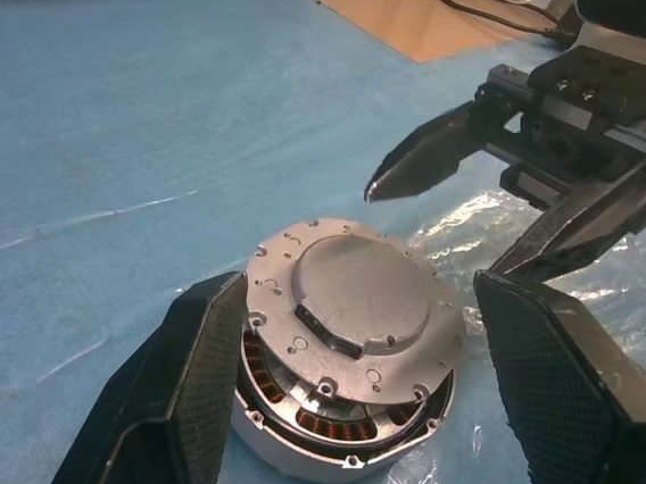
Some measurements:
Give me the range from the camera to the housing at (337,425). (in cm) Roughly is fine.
15
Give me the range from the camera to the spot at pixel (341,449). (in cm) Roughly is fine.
15
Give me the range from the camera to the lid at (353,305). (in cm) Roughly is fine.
16
